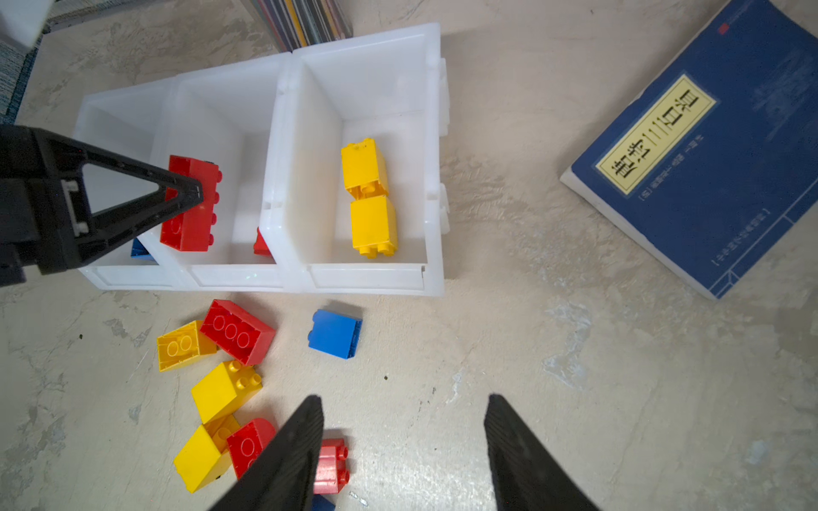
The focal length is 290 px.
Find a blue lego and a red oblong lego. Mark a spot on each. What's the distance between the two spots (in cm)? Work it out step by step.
Blue lego: at (333, 336), depth ≈ 24.9 cm
Red oblong lego: at (234, 328), depth ≈ 27.1 cm
Gap across the image ≈ 9.9 cm
Depth gap = 27.1 − 24.9 = 2.2 cm
Total distance = √(gap across the image² + depth gap²) = √(9.9² + 2.2²) = 10.1 cm
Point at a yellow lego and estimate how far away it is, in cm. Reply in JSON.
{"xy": [362, 158], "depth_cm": 24.9}
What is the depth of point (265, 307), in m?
0.29
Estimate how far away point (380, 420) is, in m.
0.24
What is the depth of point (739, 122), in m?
0.21
